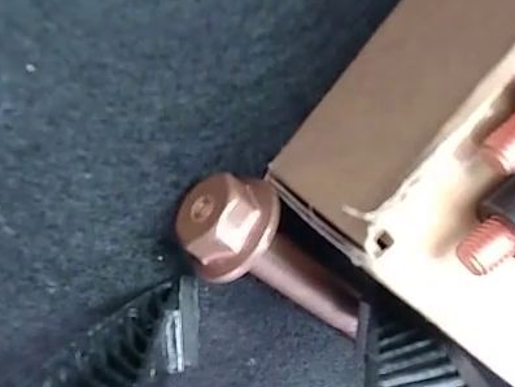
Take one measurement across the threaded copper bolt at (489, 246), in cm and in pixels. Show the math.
Physical span ≈ 1.3 cm
Edge pixels: (468, 268), (510, 226)
Apparent span = √((510 − 468)² + (268 − 226)²) = 59 px
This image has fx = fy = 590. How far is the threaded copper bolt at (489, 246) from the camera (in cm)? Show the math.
Depth = focal length × physical span / apparent span = 590 × 1.3 / 59 = 13.0 cm
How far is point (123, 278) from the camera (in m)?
0.121
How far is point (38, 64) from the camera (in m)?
0.102
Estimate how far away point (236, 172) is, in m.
0.121
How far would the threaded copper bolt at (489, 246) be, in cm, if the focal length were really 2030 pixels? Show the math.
Depth = focal length × physical span / apparent span = 2030 × 1.3 / 59 = 44.7 cm
